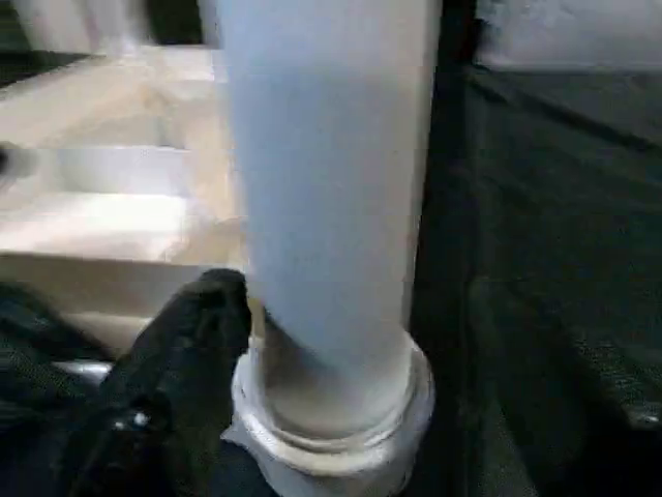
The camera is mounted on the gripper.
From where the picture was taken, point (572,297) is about 0.202 m away.
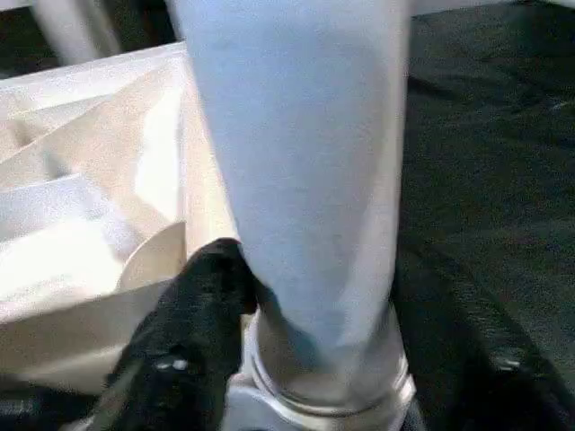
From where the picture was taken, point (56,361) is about 0.188 m away.
